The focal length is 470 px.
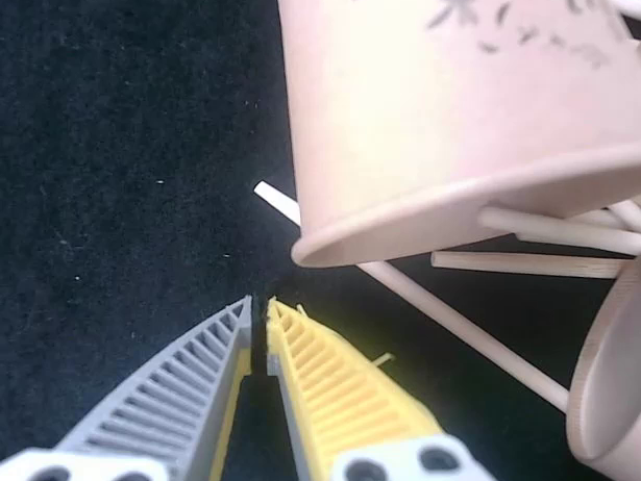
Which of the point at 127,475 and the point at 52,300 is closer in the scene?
the point at 127,475

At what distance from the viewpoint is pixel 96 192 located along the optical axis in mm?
145

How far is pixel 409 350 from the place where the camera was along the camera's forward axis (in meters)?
0.141

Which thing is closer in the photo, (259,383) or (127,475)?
(127,475)

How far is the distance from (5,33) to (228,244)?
9.9cm

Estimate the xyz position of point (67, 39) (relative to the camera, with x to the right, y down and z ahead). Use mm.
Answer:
(-80, -64, 148)

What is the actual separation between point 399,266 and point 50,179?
0.363ft

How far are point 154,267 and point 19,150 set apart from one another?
0.186ft

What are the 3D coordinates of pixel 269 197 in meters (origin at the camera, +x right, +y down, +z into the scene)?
(-0.016, -0.013, 0.144)

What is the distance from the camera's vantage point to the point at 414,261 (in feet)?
0.466

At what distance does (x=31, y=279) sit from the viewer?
0.143 metres

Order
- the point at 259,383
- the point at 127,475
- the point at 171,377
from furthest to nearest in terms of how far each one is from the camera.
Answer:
the point at 259,383 > the point at 171,377 > the point at 127,475

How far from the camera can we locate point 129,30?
0.148 meters

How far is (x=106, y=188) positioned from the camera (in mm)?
145

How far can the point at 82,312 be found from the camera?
14.3 centimetres

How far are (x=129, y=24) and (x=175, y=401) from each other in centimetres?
11.9

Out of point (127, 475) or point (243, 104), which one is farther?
point (243, 104)

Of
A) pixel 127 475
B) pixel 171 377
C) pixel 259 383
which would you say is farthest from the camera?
pixel 259 383

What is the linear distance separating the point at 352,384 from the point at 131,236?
0.086 metres

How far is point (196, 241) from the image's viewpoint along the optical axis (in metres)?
0.144

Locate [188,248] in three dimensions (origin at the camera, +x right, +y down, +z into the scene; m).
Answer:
(-0.040, 0.002, 0.144)

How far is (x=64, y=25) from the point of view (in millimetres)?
148
